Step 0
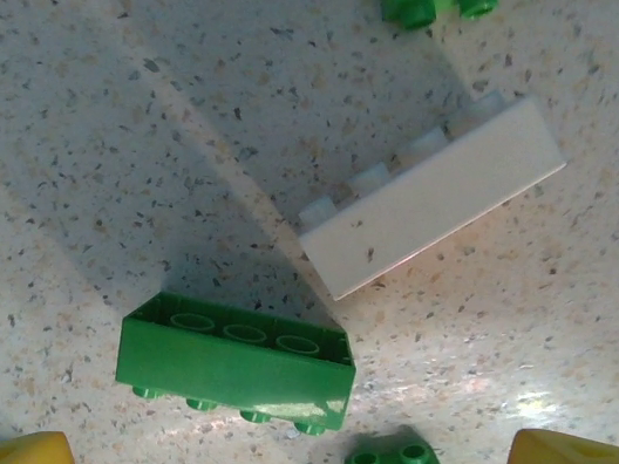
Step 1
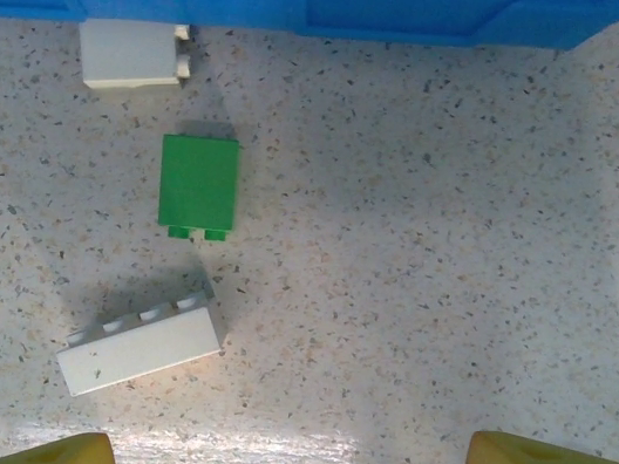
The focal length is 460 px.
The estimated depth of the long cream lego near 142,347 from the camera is 18.2 cm.
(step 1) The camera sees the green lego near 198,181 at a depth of 19.2 cm.
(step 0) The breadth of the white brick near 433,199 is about 2.5 cm.
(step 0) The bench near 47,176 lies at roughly 14.6 cm from the camera.
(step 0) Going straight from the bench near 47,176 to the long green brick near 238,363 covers 8.8 cm.
